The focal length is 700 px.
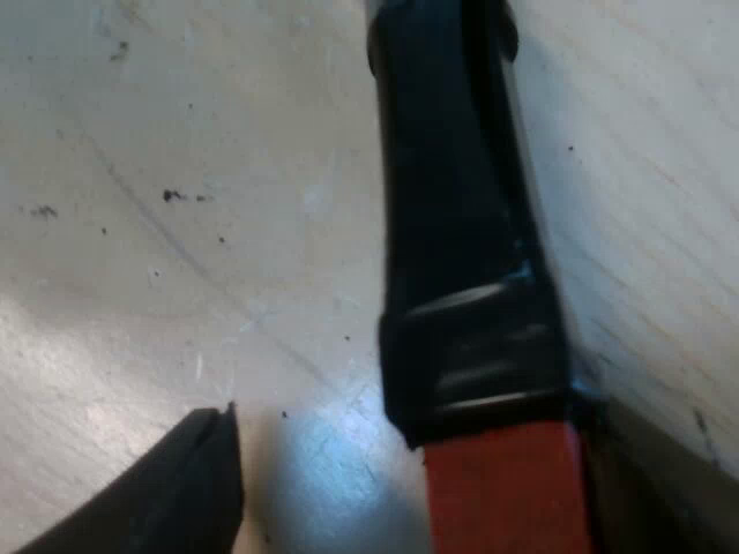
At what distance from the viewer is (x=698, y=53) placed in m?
0.15

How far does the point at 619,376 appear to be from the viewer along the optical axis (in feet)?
0.45

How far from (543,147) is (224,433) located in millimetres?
87

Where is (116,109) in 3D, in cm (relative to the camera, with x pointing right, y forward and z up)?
(-5.8, 15.5, 3.9)

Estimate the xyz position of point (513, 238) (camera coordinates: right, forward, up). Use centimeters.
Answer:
(1.8, 9.6, 0.7)

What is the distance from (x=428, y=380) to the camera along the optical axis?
91 mm

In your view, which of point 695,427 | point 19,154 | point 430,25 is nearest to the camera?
point 430,25

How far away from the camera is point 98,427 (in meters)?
0.14

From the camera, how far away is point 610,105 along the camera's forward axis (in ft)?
0.49

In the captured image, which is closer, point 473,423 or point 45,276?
point 473,423

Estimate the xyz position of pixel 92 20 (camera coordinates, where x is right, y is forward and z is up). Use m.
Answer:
(-0.065, 0.161, 0.061)

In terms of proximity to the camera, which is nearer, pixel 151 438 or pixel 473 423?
pixel 473 423

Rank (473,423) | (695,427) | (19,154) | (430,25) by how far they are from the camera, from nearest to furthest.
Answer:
(473,423) → (430,25) → (695,427) → (19,154)

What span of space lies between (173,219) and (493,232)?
7.9 centimetres

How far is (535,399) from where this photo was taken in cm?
8.8

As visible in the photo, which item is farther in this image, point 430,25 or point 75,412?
point 75,412

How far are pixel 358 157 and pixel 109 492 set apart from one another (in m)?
0.09

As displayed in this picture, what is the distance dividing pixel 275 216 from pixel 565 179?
61 millimetres

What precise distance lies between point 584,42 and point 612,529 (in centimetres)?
10.5

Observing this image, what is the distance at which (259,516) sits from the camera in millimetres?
135

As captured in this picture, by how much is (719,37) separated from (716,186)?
3.4 centimetres

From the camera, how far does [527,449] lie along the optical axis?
0.09m

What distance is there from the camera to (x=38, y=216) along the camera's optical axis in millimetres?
151
